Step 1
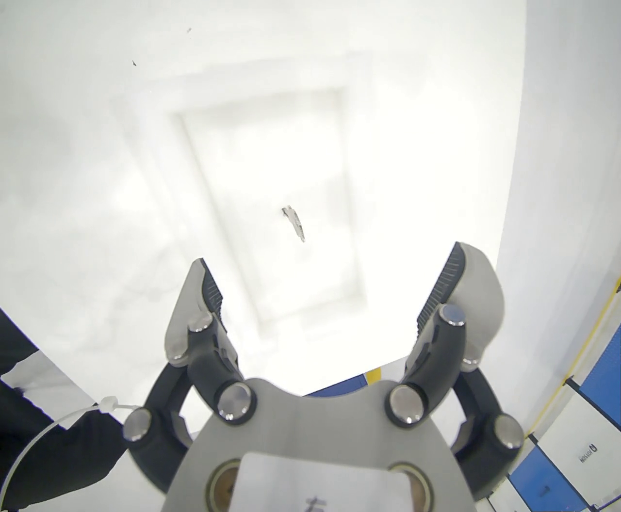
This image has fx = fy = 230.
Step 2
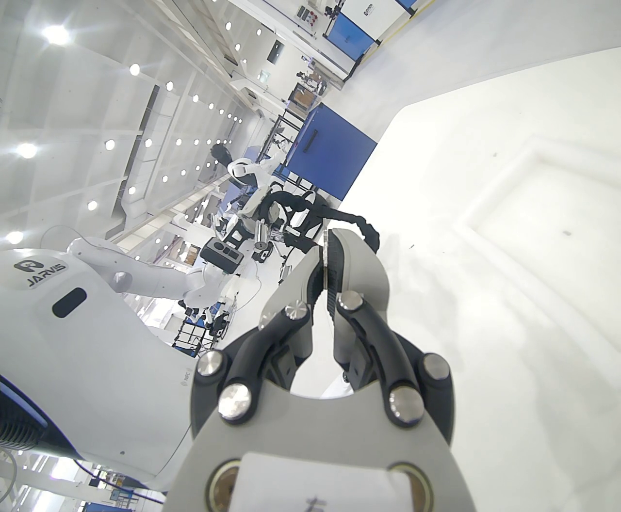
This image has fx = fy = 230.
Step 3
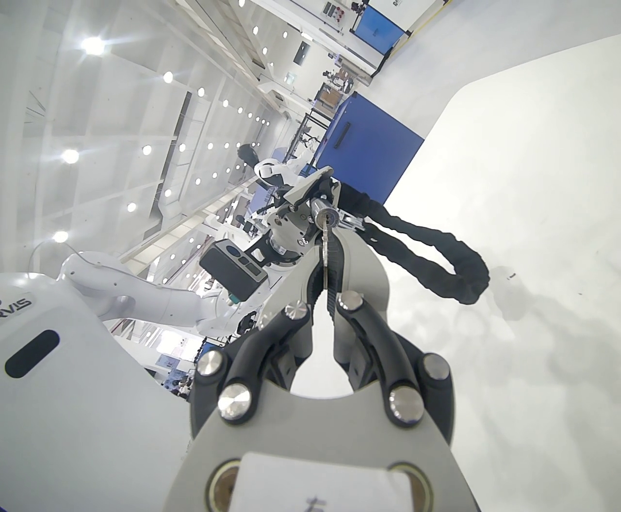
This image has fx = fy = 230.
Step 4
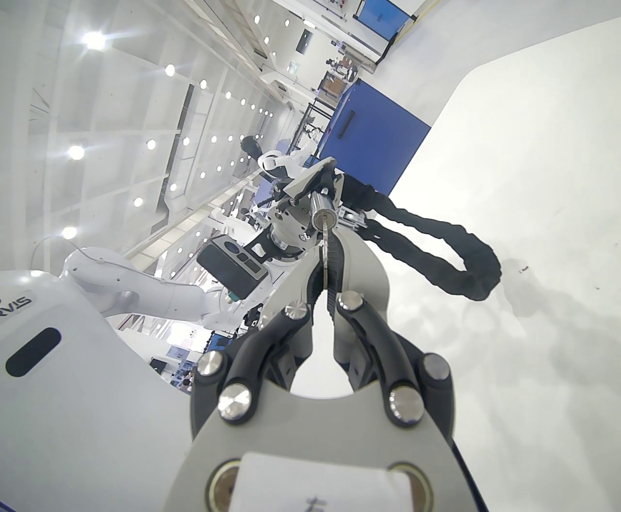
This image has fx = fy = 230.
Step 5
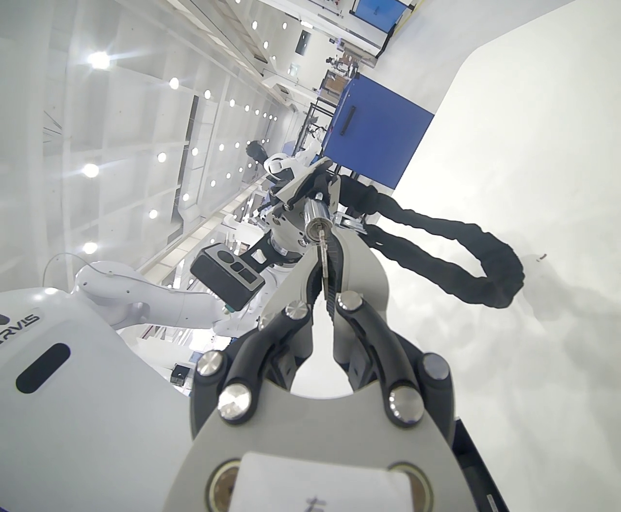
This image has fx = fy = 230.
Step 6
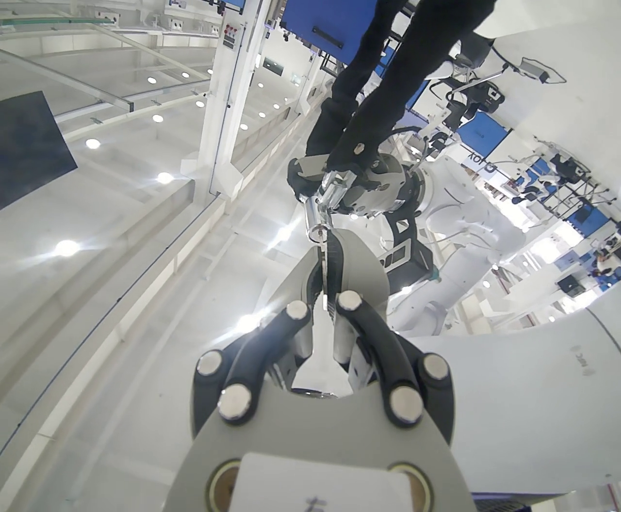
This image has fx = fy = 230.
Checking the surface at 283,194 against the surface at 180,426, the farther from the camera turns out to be the surface at 283,194.
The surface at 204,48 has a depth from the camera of 6637 millimeters.
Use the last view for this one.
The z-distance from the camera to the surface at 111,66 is 4835 millimeters.
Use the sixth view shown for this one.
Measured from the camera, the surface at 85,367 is 3067 millimeters away.
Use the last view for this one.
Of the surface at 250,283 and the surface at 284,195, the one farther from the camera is the surface at 284,195.
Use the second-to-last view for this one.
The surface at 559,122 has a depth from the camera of 281 millimeters.
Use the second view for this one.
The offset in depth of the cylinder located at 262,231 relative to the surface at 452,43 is -1506 millimeters.
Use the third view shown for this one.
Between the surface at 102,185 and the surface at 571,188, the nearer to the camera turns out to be the surface at 571,188.
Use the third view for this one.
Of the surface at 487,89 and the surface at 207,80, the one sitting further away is the surface at 207,80.
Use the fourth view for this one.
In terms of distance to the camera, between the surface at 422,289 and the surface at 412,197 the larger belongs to the surface at 412,197.
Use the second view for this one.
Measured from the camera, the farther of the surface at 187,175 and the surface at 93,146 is the surface at 187,175.
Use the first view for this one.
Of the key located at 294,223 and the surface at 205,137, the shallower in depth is the surface at 205,137.
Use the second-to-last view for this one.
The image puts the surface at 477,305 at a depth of 300 millimeters.
